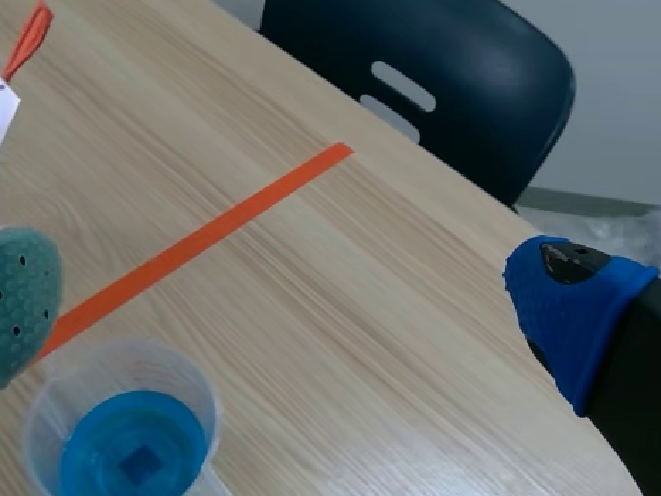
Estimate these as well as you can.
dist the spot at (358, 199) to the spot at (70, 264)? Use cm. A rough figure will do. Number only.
25
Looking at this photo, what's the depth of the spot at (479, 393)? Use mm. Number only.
423
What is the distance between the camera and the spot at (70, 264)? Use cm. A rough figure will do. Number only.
43
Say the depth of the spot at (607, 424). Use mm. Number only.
90
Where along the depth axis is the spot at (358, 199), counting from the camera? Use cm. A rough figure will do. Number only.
52
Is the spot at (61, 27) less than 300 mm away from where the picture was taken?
No.
